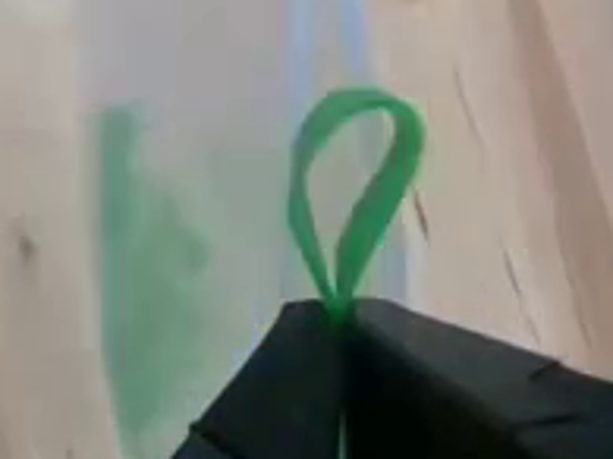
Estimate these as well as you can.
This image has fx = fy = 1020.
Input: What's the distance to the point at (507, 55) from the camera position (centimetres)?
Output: Depth: 37.2 centimetres.
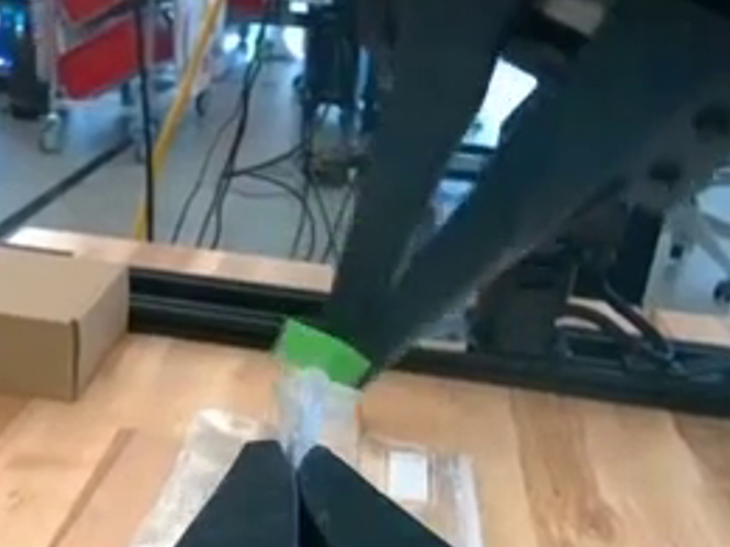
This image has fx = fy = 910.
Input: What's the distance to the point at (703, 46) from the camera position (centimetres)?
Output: Depth: 15.1 centimetres.
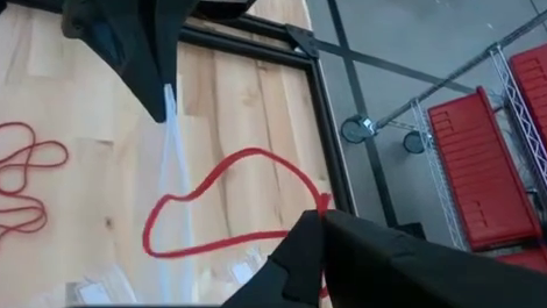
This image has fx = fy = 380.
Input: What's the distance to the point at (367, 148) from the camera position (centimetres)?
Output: Depth: 180.5 centimetres.
